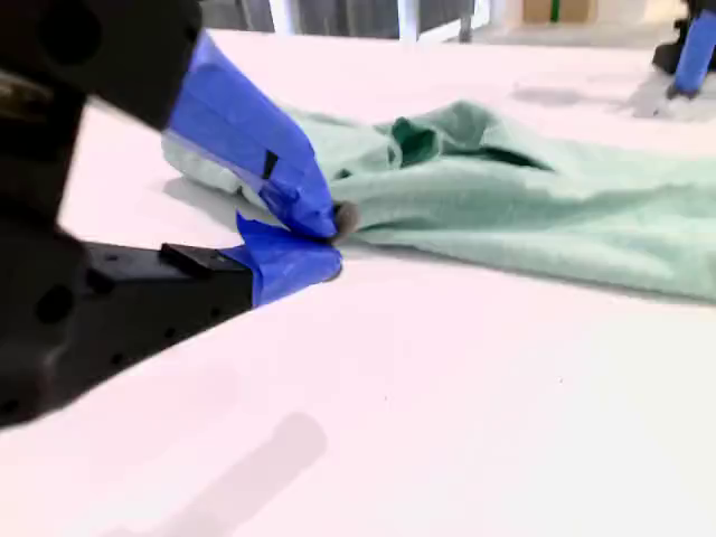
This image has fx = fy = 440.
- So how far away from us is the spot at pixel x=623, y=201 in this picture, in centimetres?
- I'd say 14.7 centimetres.
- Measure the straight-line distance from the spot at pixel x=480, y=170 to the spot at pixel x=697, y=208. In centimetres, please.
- 7.3 centimetres or so.
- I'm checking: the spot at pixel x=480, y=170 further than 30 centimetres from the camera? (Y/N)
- N.
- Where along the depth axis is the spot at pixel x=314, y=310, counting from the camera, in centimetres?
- 14.4 centimetres, roughly.
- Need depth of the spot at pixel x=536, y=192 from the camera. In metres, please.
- 0.145 metres from the camera.
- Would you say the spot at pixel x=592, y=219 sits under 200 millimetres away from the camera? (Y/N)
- Y.
